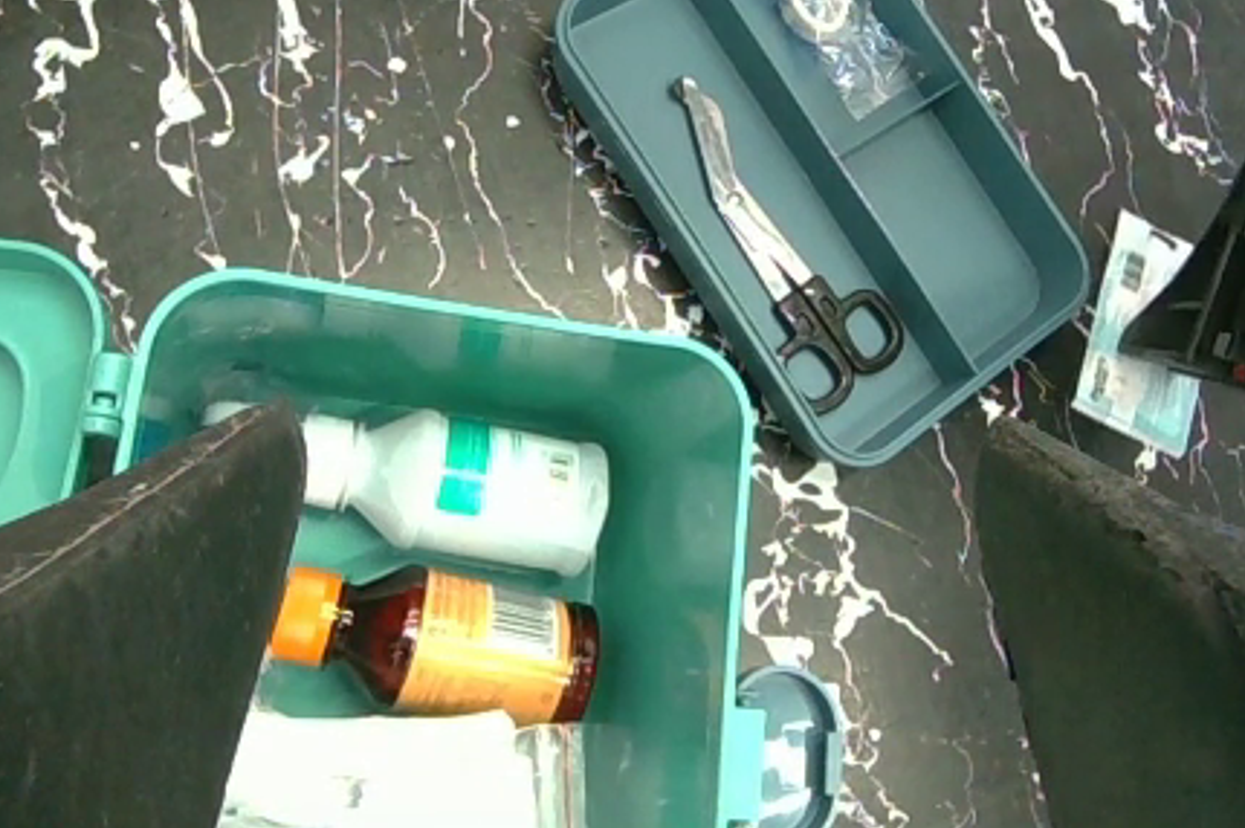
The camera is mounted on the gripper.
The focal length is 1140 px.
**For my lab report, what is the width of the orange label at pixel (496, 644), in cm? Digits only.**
4.8

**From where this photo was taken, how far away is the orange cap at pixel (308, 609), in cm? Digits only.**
34.1

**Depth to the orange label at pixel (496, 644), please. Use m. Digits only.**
0.347

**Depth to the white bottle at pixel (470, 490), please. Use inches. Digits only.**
14.0

